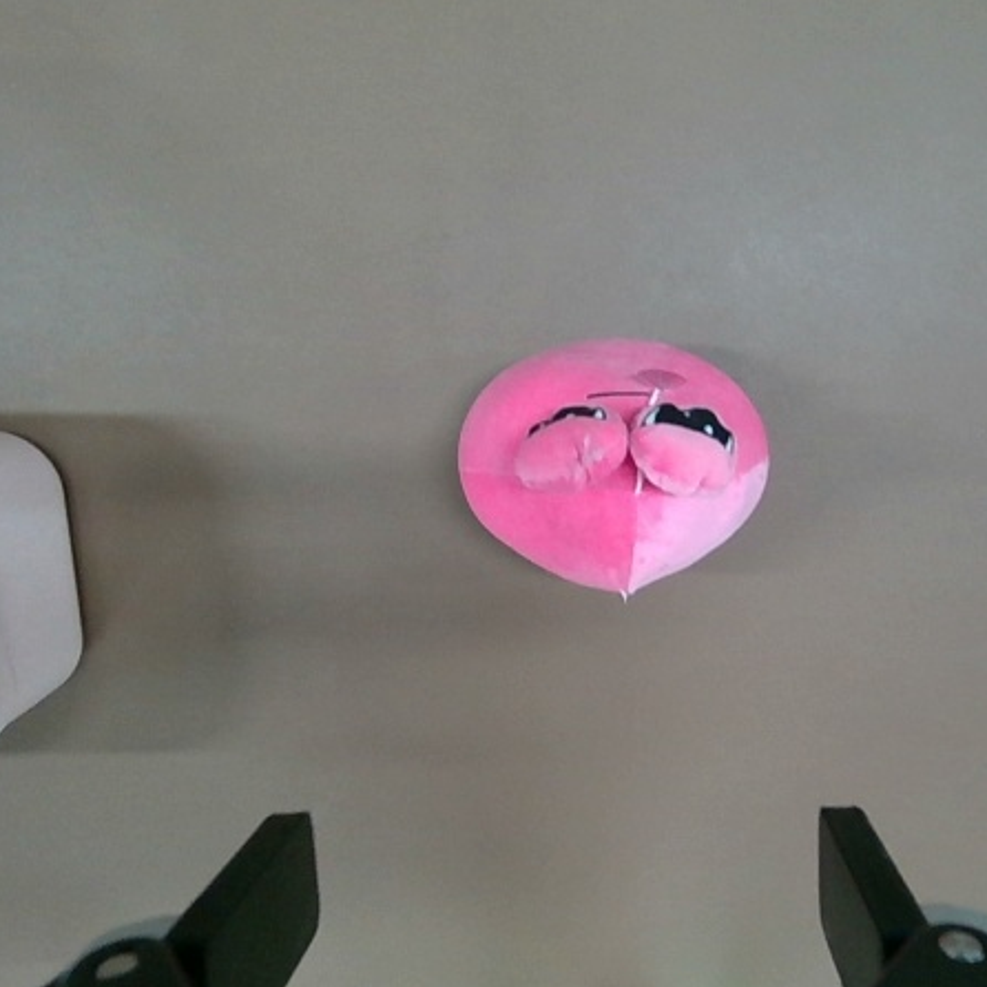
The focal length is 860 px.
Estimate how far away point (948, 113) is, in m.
0.555
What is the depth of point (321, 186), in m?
0.570
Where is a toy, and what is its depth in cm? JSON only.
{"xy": [611, 456], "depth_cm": 41.3}
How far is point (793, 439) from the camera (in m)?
0.598
